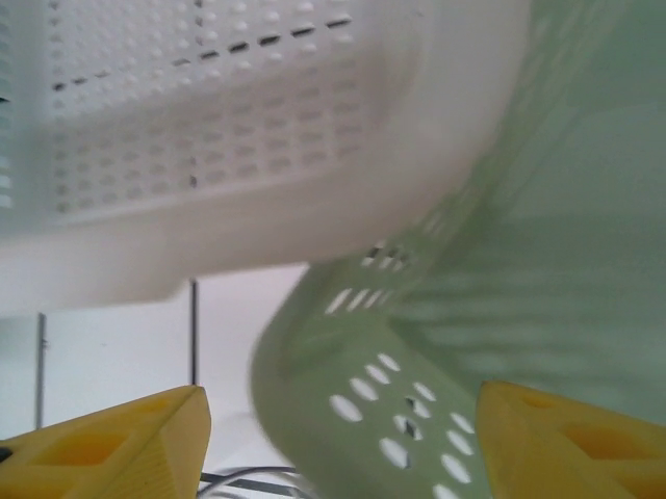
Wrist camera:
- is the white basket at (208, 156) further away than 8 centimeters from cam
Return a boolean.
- True
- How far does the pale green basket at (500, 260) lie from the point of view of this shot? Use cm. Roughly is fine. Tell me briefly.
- 15 centimeters, roughly.
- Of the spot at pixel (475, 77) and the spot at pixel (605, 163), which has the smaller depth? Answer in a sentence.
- The closer one is the spot at pixel (475, 77).
